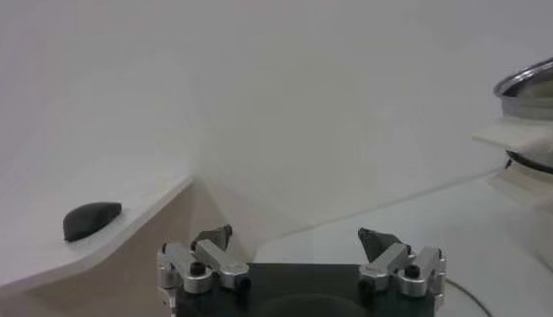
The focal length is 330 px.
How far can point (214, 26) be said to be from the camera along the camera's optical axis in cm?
60.9

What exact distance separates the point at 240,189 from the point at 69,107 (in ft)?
1.30

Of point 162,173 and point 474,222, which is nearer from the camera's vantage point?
point 474,222

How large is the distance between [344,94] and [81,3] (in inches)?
20.93

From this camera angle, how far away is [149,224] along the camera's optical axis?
0.75 metres

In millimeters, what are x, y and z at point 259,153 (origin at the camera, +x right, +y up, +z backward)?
(-35, 10, -675)

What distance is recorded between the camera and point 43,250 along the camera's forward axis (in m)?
0.51

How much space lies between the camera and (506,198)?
0.54 m

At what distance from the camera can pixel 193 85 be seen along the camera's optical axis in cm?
64.6

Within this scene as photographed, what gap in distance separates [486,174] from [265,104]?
460mm

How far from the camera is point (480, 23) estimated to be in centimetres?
56.5

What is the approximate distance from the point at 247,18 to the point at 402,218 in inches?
18.53

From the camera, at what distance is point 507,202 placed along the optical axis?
52.8 centimetres

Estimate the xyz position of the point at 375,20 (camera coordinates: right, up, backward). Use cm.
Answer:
(17.9, 25.0, -57.9)

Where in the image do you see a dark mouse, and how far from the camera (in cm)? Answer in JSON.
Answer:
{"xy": [90, 219], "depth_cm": 48.7}

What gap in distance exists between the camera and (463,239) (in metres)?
0.49

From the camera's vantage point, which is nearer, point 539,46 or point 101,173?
point 539,46

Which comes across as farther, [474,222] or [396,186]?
[396,186]
